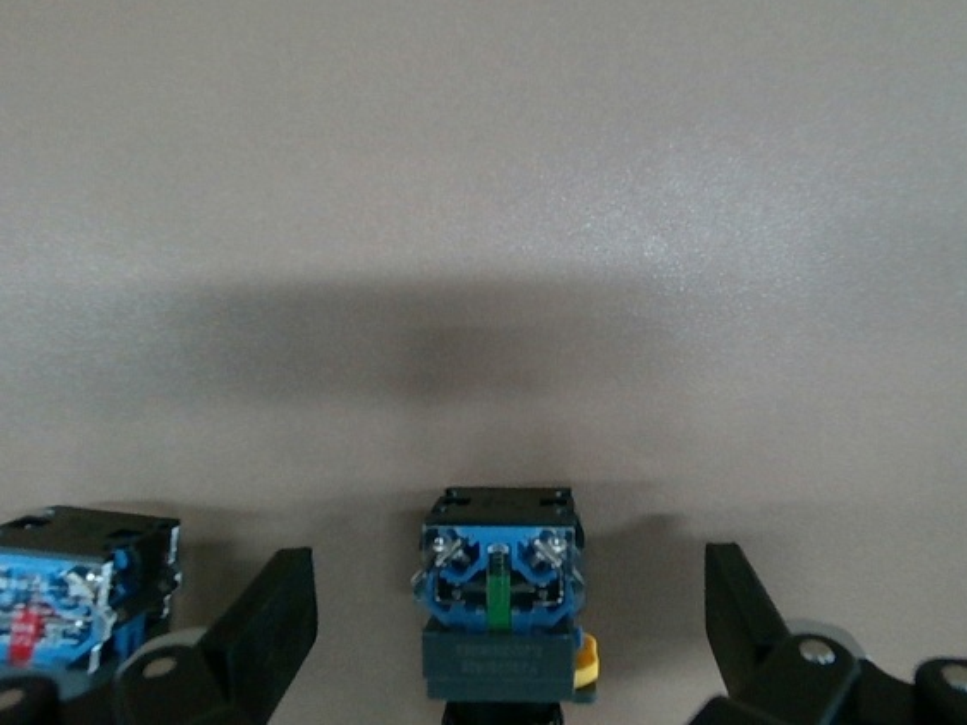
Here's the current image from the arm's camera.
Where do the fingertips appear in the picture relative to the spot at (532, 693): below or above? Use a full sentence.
In the picture, the fingertips are above the spot at (532, 693).
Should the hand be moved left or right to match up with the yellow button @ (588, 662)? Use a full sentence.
Horizontally, the yellow button @ (588, 662) is offset from the gripper to the right.
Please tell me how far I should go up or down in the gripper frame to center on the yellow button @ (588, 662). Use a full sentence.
Looking through the wrist camera, the vertical separation between the gripper's forward line and the yellow button @ (588, 662) is 1.7 cm down.
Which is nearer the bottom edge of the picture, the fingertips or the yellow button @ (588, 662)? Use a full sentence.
The yellow button @ (588, 662) is closer to the bottom edge than the fingertips.
